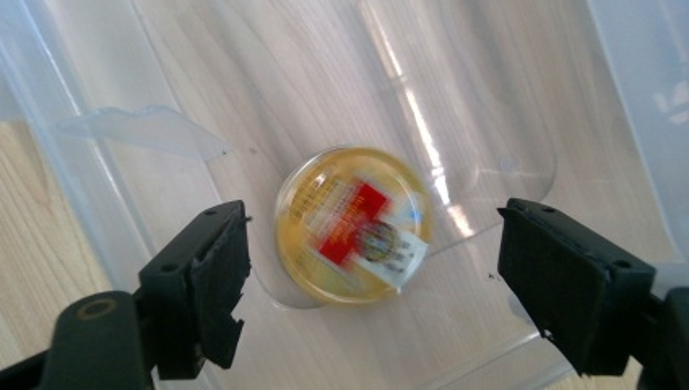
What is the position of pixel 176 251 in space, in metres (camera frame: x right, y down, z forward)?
(-0.034, 0.011, 0.071)

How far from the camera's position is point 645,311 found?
0.208 ft

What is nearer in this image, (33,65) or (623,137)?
(33,65)

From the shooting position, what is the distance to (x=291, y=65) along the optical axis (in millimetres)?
175

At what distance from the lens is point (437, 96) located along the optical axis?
185 mm

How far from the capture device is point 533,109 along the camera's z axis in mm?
192

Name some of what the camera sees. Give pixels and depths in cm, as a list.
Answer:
- round yellow container (350, 225): 16.5 cm

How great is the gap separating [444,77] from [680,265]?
0.180 m

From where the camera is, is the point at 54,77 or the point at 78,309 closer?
the point at 78,309

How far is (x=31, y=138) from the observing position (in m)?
0.163

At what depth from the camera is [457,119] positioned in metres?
0.187

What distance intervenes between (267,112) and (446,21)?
10.4 centimetres

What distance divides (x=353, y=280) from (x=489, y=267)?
0.262 ft

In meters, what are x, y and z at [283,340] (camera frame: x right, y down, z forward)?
(-0.031, 0.075, 0.181)

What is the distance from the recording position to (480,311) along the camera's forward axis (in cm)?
19.3

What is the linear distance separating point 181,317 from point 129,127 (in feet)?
0.452

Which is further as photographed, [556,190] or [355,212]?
[556,190]

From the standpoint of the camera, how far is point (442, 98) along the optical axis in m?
0.185
